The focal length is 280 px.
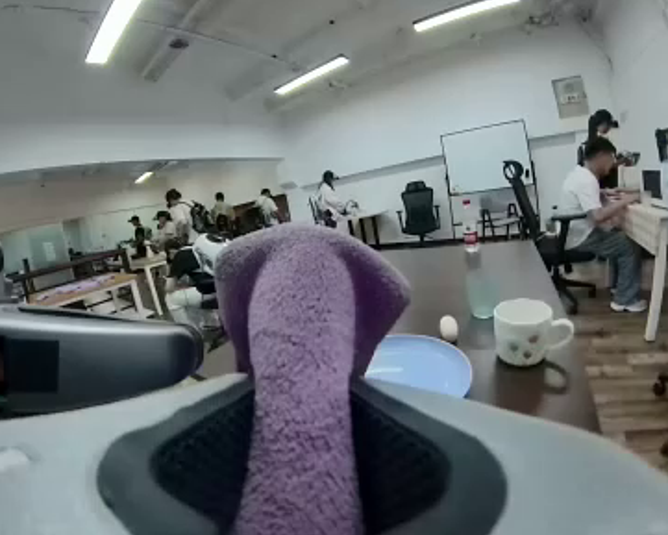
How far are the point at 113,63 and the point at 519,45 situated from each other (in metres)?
5.806

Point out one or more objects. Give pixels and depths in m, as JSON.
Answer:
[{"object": "cloth", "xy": [302, 365], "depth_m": 0.091}, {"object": "plate", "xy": [426, 365], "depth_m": 0.517}]

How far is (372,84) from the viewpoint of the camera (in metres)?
4.358

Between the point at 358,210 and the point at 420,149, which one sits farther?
the point at 358,210

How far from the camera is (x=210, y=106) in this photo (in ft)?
12.855

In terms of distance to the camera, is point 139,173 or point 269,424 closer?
point 269,424

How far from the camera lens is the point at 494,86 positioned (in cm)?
352.8

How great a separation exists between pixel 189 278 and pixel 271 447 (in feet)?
8.457

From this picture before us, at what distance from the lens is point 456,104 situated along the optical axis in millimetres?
3871

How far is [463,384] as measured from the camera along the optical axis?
0.429 metres

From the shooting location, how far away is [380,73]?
13.921 feet

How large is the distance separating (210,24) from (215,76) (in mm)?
1266

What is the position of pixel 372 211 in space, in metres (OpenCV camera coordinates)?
(0.699, -0.975, 4.920)

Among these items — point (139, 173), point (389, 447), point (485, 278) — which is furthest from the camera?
point (139, 173)

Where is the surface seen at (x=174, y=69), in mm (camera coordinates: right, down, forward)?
(-2241, -2852, 3072)

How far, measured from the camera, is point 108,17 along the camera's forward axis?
126.3cm

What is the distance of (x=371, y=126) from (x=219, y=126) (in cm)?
264.2

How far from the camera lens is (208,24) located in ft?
7.886
